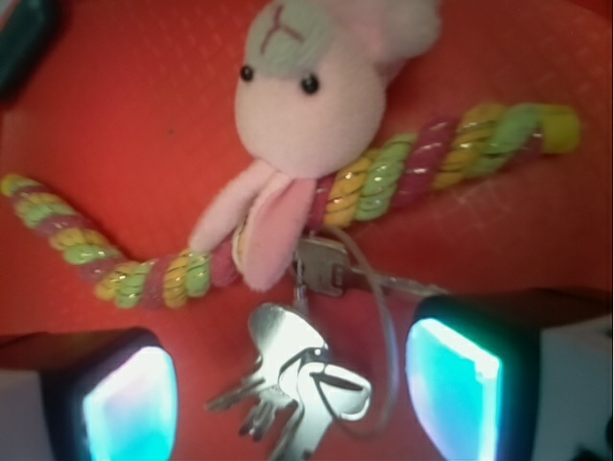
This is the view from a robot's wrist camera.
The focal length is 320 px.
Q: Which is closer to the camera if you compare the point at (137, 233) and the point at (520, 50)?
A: point at (520, 50)
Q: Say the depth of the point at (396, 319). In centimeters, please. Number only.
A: 9.1
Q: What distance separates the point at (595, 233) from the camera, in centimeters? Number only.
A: 7.3
